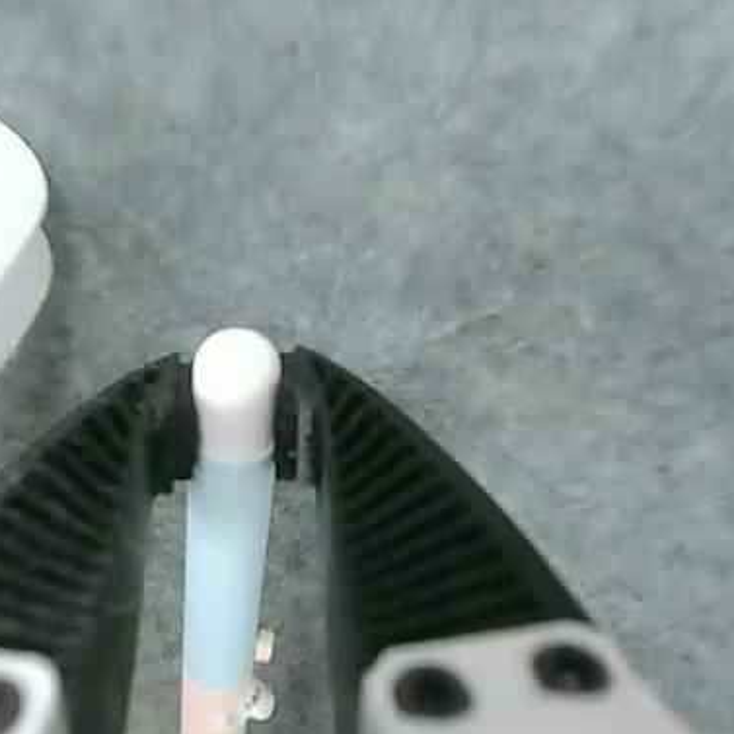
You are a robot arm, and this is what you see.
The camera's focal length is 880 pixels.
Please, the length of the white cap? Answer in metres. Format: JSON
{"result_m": 0.019}
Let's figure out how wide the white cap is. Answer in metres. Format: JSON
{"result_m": 0.012}
